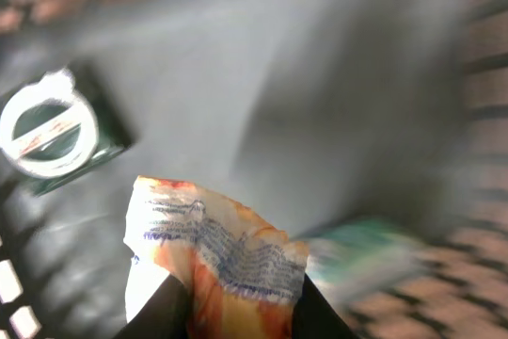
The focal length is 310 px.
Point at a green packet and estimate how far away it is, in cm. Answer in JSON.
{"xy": [50, 122], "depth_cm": 19.0}
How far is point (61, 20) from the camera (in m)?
0.200
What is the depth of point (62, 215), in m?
0.220
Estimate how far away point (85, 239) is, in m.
0.224
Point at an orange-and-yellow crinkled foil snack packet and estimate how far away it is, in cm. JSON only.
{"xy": [198, 238], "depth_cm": 7.8}
